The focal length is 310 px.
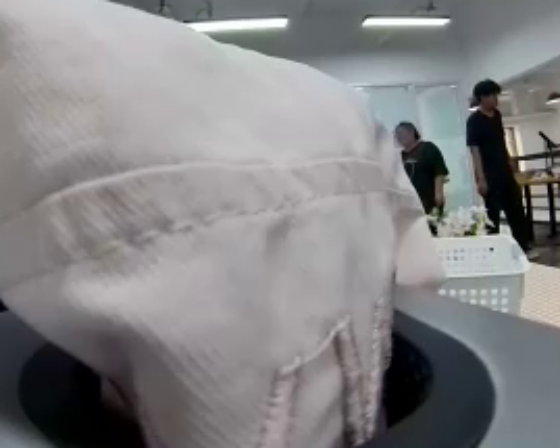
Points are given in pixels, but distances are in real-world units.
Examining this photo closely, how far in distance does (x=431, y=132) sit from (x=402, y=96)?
2.350ft

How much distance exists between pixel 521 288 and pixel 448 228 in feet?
2.48

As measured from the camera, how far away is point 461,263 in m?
0.68

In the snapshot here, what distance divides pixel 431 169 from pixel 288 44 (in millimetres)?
2849

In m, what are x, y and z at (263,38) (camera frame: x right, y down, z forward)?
(-0.225, -2.665, 4.018)

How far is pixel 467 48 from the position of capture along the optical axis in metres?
4.16

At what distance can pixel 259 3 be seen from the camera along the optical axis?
11.489ft

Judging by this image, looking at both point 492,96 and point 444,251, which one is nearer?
point 444,251

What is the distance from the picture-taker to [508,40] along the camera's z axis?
3359 mm

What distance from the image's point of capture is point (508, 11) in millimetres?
3145

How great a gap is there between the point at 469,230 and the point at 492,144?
6.943ft

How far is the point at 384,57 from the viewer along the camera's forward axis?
428.5 cm

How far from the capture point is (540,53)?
2.99 meters

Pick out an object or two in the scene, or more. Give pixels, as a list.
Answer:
- garment (175, 240)

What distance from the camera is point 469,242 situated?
667mm

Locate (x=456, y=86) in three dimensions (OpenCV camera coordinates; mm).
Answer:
(2976, -2057, 4474)
